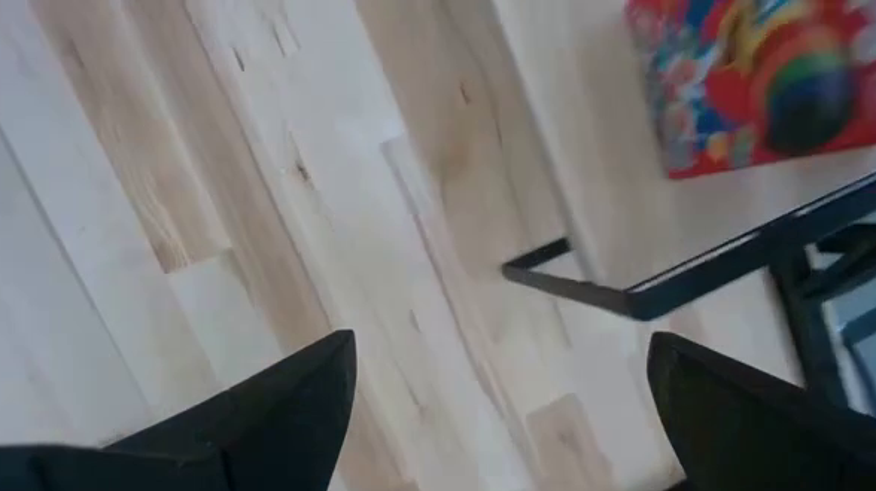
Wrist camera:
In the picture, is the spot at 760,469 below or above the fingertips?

In the picture, the spot at 760,469 is below the fingertips.

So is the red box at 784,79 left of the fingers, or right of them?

Right.

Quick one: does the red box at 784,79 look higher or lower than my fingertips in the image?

The red box at 784,79 is higher in the image.

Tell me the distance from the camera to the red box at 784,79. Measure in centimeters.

Maybe 12.8 cm.

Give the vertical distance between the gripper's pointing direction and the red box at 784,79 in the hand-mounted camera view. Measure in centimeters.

That's 5.9 cm up, gripper frame.

